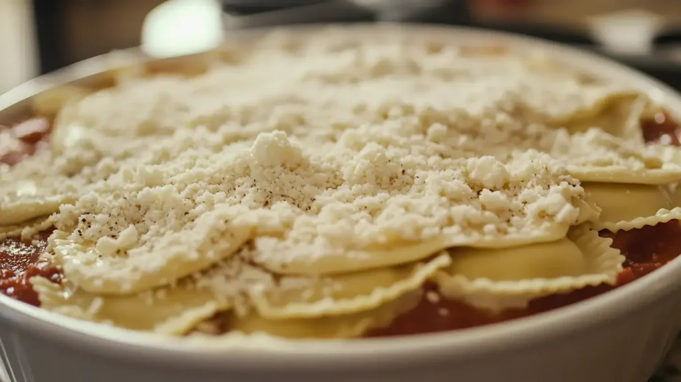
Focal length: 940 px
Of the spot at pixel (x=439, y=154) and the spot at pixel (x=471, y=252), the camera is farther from the spot at pixel (x=439, y=154).
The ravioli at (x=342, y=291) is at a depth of 288 mm.
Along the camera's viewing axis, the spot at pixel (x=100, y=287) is 291 mm out.
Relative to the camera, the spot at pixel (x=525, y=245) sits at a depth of 306 mm.
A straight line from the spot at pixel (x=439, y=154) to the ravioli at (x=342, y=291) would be 84 mm long.
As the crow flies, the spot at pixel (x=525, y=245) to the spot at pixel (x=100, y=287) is 135 mm.
